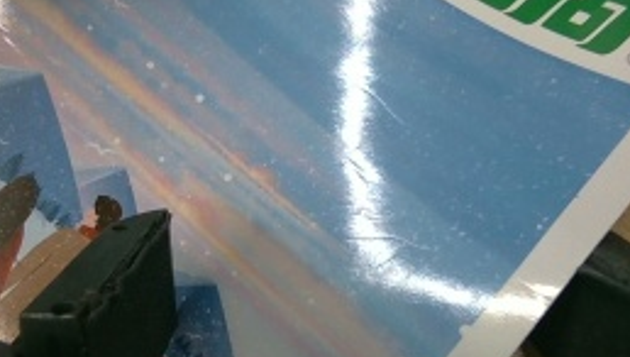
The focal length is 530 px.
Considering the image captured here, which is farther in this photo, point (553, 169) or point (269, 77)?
point (269, 77)

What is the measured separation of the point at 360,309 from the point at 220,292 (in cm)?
2.4

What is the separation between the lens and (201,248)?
0.09m

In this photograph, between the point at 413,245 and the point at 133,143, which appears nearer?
the point at 413,245

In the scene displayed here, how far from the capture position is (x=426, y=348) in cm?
7.6

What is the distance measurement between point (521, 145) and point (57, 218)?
0.280 feet

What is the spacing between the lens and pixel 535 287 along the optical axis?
0.246ft

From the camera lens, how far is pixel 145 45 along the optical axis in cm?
11.2

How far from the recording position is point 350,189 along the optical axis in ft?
0.29

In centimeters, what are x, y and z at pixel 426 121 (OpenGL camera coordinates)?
(1.9, 1.0, -9.2)

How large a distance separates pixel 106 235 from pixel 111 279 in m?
0.01

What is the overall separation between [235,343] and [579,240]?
0.178ft

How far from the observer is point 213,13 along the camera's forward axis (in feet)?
0.36

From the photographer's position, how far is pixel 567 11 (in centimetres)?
9.3

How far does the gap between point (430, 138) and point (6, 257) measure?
8.3 centimetres

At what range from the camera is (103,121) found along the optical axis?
4.17 inches

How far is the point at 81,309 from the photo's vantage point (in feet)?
0.20

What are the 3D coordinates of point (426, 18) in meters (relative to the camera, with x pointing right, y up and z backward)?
(0.020, 0.029, -0.100)

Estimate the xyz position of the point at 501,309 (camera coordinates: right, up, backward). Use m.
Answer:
(0.027, -0.019, -0.075)
